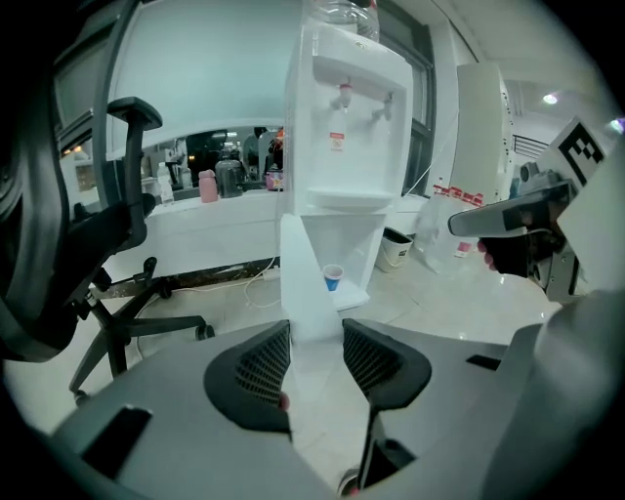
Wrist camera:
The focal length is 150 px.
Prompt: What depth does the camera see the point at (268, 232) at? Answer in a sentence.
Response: Measured from the camera, the point at (268, 232) is 24.9 inches away.

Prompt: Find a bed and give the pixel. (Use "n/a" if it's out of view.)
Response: n/a

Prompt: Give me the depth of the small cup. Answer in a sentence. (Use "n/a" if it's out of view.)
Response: In camera coordinates, the small cup has a depth of 20.0 inches.

